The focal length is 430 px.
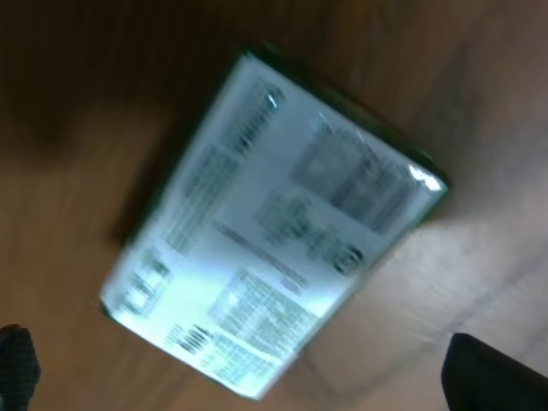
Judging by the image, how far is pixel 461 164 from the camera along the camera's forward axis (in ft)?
0.388

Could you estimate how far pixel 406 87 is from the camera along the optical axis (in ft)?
0.369

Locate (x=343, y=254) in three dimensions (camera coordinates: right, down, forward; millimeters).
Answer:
(16, 12, 104)

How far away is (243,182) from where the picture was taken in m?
0.100

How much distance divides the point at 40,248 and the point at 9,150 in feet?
0.122

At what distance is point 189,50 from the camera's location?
11.6 cm

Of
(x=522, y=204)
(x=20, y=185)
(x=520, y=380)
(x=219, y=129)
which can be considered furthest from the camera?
(x=20, y=185)

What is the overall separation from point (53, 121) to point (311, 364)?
119 mm

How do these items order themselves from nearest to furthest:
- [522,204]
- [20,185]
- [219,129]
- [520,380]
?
1. [520,380]
2. [219,129]
3. [522,204]
4. [20,185]

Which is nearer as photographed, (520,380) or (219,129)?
(520,380)

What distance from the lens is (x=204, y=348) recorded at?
0.120 metres

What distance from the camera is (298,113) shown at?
0.092m

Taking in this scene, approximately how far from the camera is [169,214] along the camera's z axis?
0.107 meters

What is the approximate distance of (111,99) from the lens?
0.408 feet

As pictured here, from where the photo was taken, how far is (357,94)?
0.115 m

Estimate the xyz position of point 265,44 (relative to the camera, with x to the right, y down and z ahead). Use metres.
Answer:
(-0.003, -0.042, 0.113)

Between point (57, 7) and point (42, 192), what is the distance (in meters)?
0.061

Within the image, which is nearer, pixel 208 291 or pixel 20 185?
pixel 208 291

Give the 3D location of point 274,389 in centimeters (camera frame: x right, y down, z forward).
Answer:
(0.0, 6.9, 15.9)

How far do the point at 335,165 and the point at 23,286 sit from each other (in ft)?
0.444

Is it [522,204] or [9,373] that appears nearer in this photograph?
[9,373]

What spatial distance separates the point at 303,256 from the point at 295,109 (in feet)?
0.116
